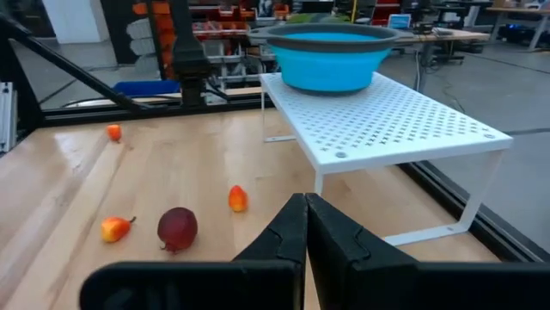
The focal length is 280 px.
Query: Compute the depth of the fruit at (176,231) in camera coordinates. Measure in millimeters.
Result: 324 mm
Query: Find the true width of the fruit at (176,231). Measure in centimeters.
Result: 4.4 cm
